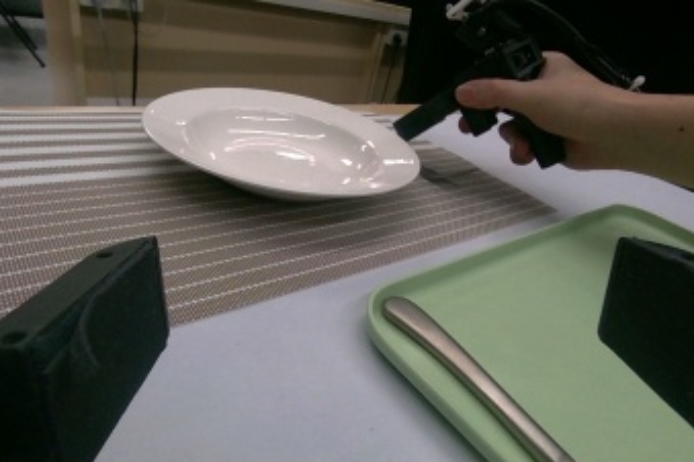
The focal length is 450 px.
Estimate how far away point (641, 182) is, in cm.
57.0
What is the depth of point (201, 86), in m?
1.577
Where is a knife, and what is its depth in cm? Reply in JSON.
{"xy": [404, 311], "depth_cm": 23.2}
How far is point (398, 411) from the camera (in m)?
0.189
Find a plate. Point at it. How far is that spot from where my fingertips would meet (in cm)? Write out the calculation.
Where the fingertips would meet: at (375, 253), depth ≈ 11.2 cm
Plate: at (291, 148), depth ≈ 39.7 cm
Ahead = object depth - fingertip depth = 39.7 - 11.2 = 28.5 cm
Right of the fingertips ≈ -4.9 cm
Down from the fingertips ≈ -8.9 cm
Distance = sqrt(ahead^2 + right^2 + down^2) = sqrt(28.5^2 + (-4.9)^2 + (-8.9)^2) = 30.3 cm
